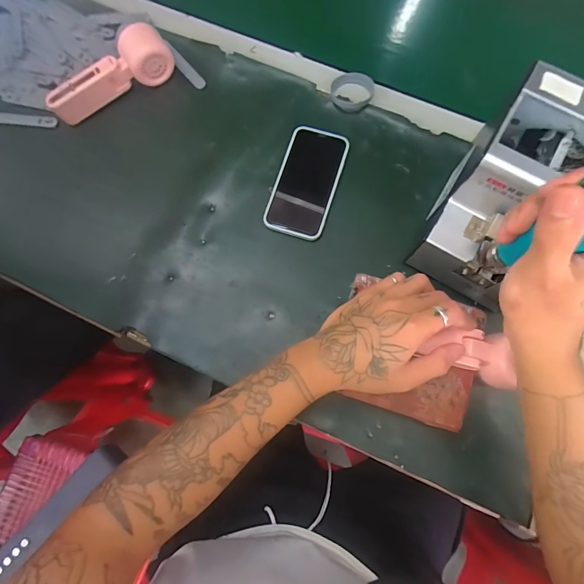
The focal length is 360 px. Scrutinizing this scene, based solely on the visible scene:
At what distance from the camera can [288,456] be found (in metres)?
0.56

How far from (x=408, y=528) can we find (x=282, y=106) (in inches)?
24.23

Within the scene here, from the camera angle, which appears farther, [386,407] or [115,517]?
[386,407]

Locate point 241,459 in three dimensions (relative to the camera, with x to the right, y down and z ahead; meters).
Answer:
(-0.046, 0.152, 0.328)

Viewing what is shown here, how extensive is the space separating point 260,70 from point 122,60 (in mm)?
175

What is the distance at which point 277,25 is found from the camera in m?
1.20

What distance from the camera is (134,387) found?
40.73 inches

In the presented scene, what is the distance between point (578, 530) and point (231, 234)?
415mm

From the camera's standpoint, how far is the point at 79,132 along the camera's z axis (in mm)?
491

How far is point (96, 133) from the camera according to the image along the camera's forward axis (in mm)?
498

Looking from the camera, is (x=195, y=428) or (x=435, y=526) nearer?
(x=195, y=428)

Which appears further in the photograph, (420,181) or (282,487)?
(282,487)

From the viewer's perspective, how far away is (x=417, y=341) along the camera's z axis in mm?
317

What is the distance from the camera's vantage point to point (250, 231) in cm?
44.3

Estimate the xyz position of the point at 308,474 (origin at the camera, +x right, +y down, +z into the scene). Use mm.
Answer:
(26, 281, 555)

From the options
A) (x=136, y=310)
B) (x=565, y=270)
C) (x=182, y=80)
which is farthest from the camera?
(x=182, y=80)

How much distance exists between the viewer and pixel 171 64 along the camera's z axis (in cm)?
48.0

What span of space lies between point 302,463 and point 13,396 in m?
0.49

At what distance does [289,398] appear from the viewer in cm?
33.0

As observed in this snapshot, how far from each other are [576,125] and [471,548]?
102.7 cm

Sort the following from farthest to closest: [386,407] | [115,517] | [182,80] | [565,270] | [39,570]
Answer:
[182,80] > [386,407] > [115,517] > [39,570] > [565,270]

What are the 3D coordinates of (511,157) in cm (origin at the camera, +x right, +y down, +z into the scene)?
(18.5, -11.4, 30.6)

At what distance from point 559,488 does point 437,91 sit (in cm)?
152.2
